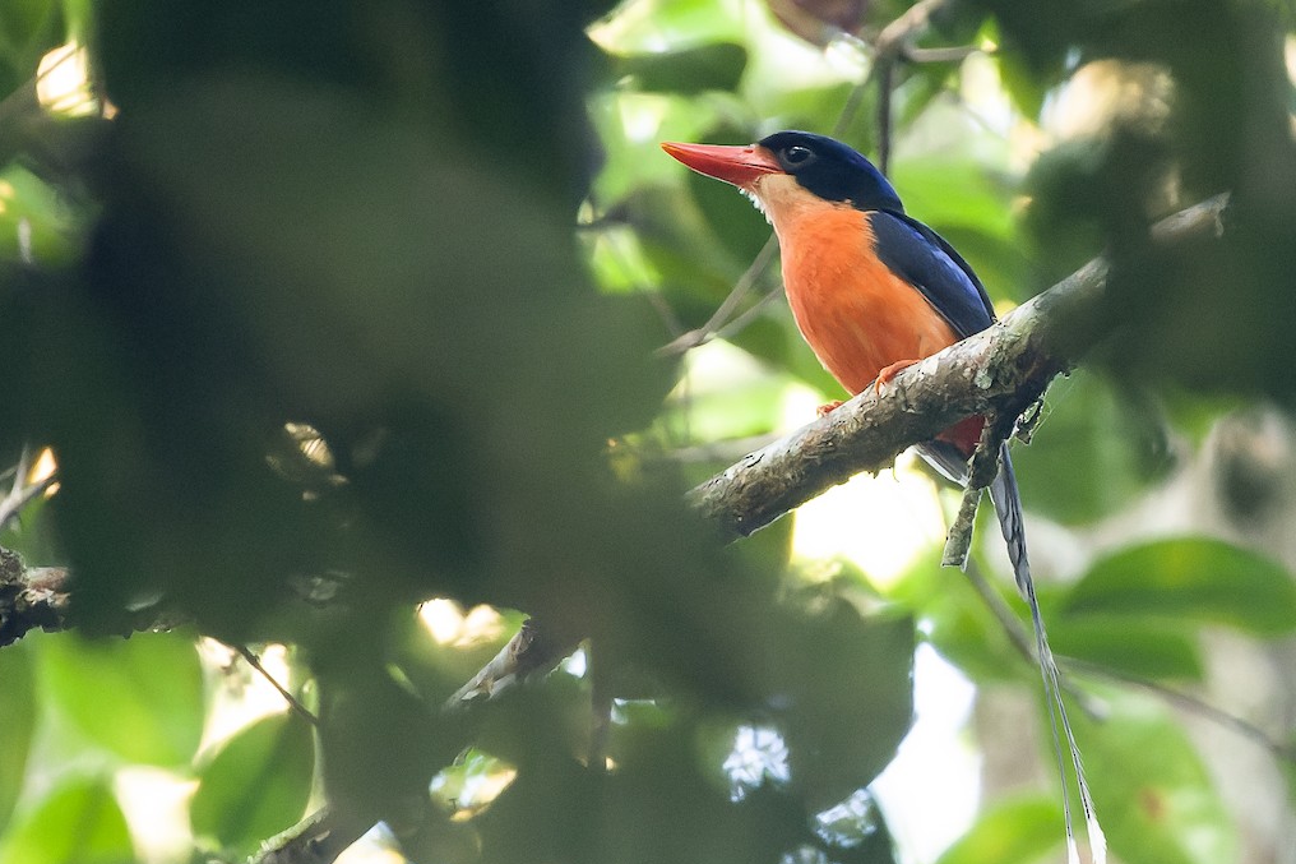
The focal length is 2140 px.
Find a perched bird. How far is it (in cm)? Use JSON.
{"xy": [889, 328], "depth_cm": 64.4}
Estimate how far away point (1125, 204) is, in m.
0.209
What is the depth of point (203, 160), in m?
0.218
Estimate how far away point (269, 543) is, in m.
0.220
